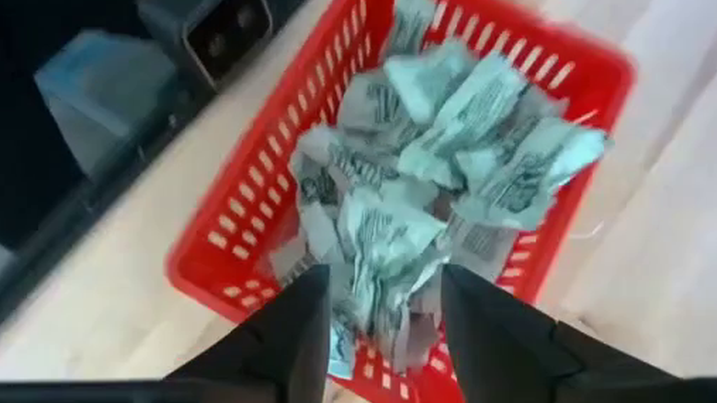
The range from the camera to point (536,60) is 18 centimeters.
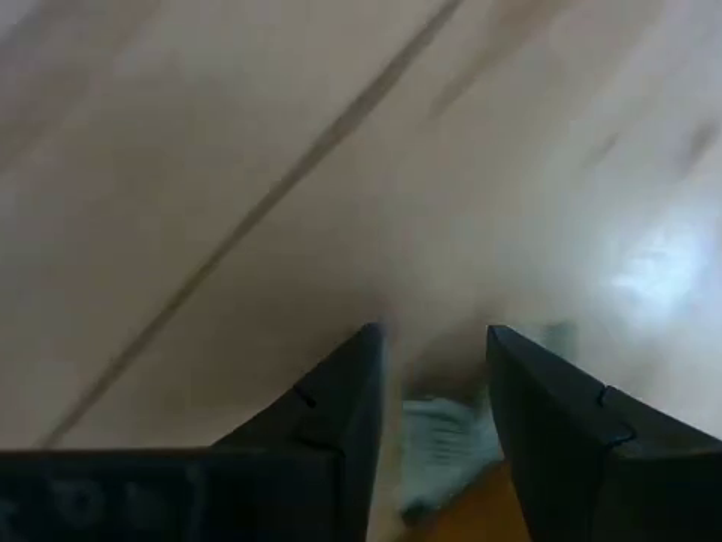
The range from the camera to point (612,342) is 15 centimeters.
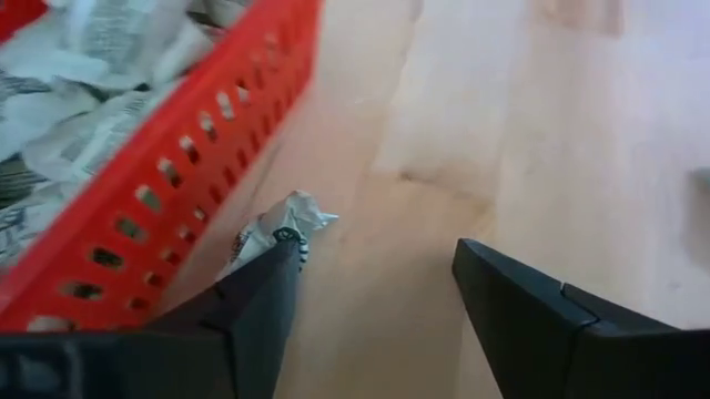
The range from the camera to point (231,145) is 11 centimeters.
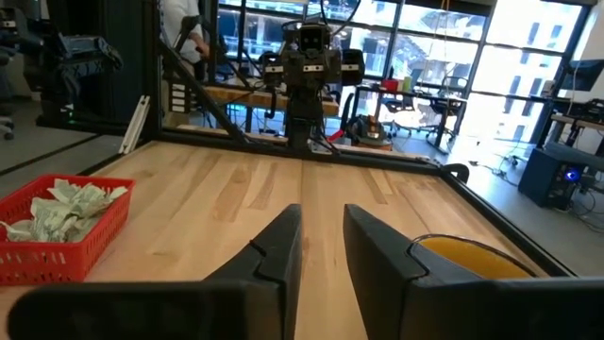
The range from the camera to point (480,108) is 409 centimeters.
